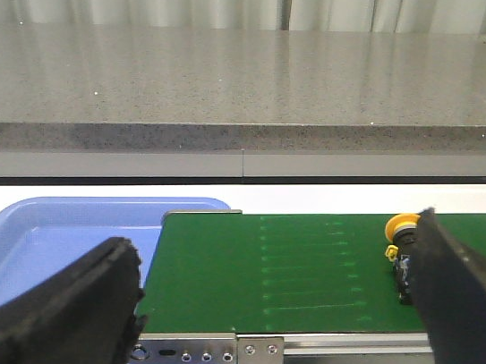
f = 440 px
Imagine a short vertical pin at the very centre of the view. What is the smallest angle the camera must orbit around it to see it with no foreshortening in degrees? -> 35
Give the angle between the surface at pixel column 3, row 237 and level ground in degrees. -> 69
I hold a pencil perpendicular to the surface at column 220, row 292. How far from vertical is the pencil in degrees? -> 0
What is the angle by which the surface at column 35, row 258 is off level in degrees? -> 3
